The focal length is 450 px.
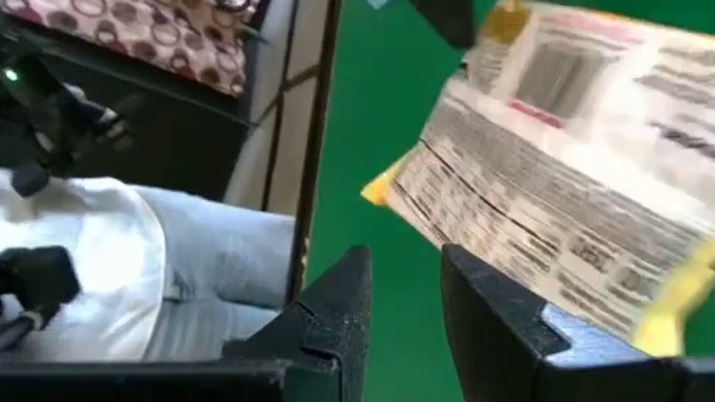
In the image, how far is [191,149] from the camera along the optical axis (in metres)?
2.482

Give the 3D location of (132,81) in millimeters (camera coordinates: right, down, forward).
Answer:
(-1085, -579, 2204)

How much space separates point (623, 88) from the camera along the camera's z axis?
130 mm

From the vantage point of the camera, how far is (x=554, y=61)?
15.0 centimetres

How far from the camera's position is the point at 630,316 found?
0.124 metres

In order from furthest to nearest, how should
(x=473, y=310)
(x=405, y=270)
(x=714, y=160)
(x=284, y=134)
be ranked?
(x=284, y=134) → (x=405, y=270) → (x=714, y=160) → (x=473, y=310)

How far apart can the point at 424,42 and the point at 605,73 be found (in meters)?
0.138

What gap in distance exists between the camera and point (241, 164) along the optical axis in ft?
8.868

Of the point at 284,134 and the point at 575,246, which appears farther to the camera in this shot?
the point at 284,134

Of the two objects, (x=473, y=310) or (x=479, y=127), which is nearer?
(x=473, y=310)

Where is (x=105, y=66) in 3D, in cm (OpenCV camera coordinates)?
(-117.9, -63.1, 212.8)

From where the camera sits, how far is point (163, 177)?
2.454 m

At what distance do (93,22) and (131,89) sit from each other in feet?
1.069

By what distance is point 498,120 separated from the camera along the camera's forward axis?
0.164m

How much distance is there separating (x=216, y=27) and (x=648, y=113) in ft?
9.129

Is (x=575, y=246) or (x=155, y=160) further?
(x=155, y=160)

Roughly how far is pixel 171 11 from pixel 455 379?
2.634m

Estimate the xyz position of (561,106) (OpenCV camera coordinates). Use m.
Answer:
(0.066, -0.031, 0.145)

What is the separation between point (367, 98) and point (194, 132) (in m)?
2.364

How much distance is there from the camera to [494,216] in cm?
15.9

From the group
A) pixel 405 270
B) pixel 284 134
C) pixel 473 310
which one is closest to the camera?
pixel 473 310

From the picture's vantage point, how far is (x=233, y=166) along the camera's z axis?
266.7 cm

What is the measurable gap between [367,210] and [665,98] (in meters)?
0.166
